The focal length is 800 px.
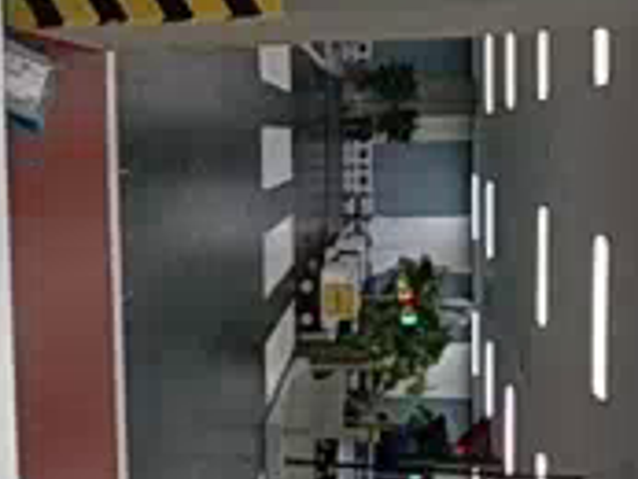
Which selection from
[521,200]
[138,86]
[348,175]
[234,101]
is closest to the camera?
[138,86]

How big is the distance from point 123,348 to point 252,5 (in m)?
1.71

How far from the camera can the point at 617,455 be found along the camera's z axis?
6.03m

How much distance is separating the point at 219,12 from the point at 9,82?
59.5 centimetres

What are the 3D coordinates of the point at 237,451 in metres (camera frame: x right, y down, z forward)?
(-0.580, 1.475, 5.660)

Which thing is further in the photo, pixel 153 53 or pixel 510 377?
pixel 510 377

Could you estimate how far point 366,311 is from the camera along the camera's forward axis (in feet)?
30.97

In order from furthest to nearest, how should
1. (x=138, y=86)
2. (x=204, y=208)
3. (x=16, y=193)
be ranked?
(x=204, y=208) > (x=138, y=86) > (x=16, y=193)

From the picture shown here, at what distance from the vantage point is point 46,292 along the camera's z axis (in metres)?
2.53

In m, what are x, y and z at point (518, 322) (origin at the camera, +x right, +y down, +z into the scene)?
(2.138, 0.889, 9.054)

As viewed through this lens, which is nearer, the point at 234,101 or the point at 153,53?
the point at 153,53

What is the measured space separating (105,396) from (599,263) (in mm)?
4390

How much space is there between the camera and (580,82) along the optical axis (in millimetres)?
6986

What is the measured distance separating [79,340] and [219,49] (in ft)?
9.08

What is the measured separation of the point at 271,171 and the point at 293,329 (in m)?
2.21

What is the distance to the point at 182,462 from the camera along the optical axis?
4223 millimetres

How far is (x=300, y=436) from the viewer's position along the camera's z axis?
26.421ft

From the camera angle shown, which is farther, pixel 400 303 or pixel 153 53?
pixel 400 303

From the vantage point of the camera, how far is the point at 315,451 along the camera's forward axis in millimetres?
8596

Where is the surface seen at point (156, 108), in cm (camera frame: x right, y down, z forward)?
(-78.1, -62.9, 375.0)

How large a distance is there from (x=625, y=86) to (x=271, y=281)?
3285 mm

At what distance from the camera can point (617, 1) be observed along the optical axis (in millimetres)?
2214

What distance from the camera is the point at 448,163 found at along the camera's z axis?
10590 mm
